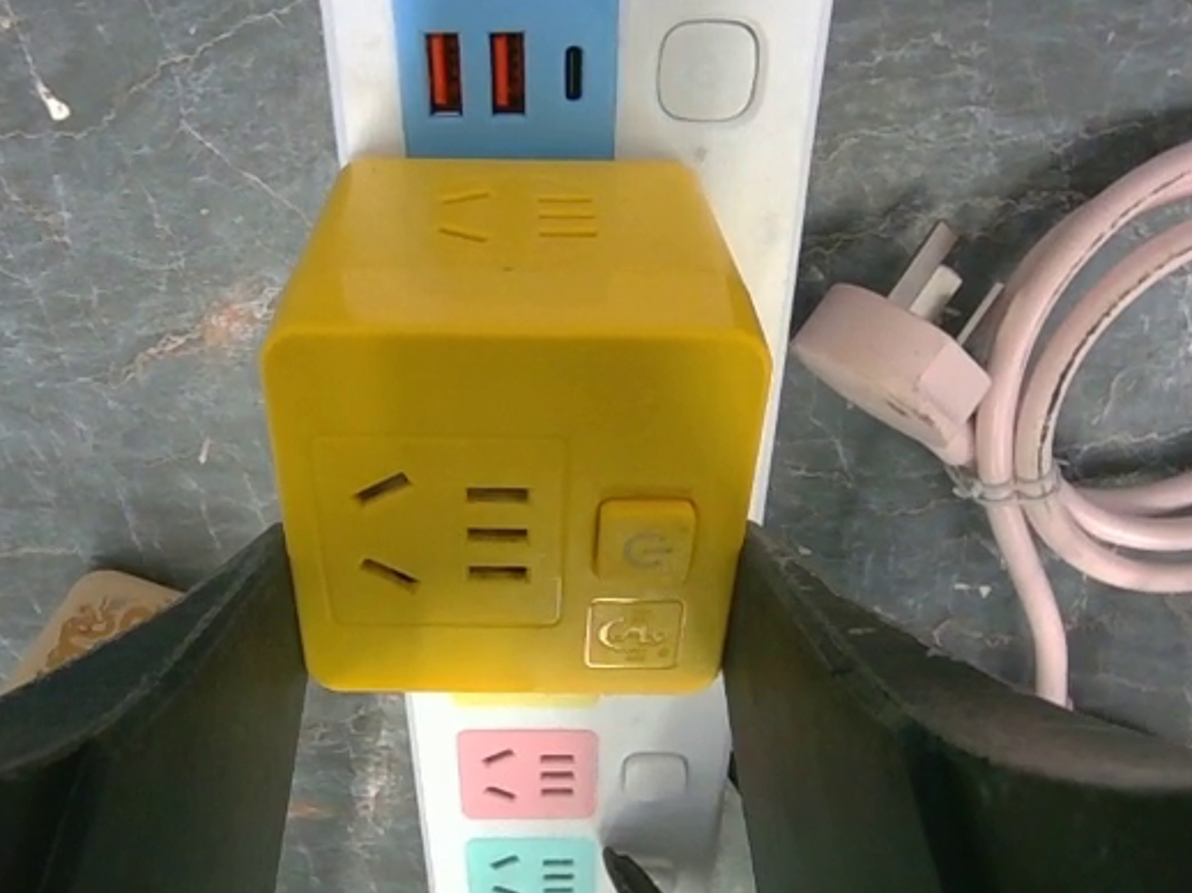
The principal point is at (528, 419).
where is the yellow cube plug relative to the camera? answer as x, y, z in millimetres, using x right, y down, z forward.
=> [-1, -7, 113]
